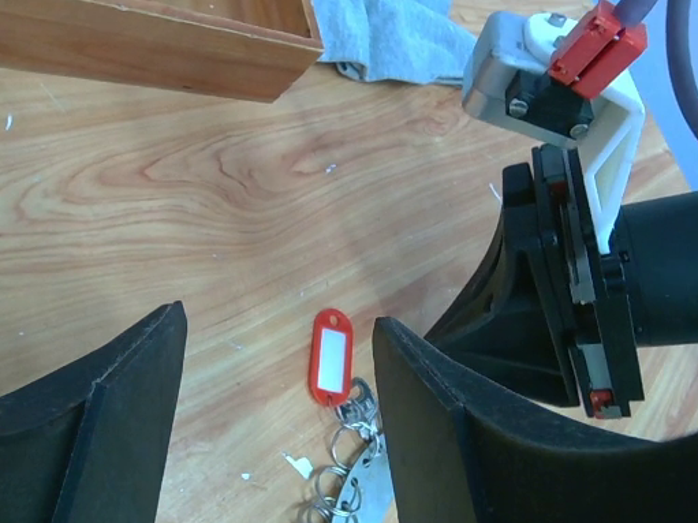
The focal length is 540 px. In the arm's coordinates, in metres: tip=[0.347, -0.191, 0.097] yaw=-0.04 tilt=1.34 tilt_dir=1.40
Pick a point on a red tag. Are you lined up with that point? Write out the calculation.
Red tag: at (332, 355)
Spot straight below the gripper: (169, 375)
Gap right in the image ≈ 0.080 m
Gap up in the image ≈ 0.020 m
Image right, in the arm's axes = (cos(yaw), sin(yaw)) = (cos(-0.04), sin(-0.04)) = (0.999, -0.040)
Image up, in the arm's axes = (-sin(yaw), cos(yaw)) = (0.040, 0.999)
Move = gap right · image right + gap up · image up = 0.080 · (0.999, -0.040) + 0.020 · (0.040, 0.999) = (0.081, 0.017) m
Goal = tip + move = (0.347, -0.191) + (0.081, 0.017) = (0.428, -0.174) m
Distance to move = √(0.081² + 0.017²) = 0.083 m
Lined up (within 0.02 m)? 0.083 ≥ 0.02, so no
